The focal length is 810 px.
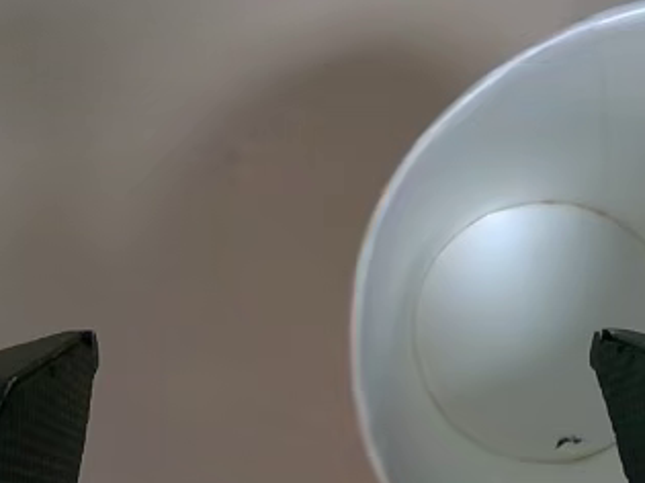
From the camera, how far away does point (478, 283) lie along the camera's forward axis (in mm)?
172

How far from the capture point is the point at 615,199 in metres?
0.167

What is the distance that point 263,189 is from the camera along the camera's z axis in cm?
17.7

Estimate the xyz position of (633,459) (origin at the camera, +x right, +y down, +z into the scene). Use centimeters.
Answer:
(3.7, 2.6, 9.7)

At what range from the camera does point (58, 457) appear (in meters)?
0.083

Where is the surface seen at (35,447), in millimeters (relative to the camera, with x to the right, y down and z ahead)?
(-28, 20, 76)

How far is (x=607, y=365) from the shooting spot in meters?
0.104

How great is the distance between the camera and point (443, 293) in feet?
0.565

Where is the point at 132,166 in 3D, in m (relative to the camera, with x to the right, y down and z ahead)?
(-0.042, -0.017, 0.179)

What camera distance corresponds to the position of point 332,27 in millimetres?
182

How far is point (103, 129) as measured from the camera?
0.180m

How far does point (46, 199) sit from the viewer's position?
178 millimetres

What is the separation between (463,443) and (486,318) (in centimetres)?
2.6
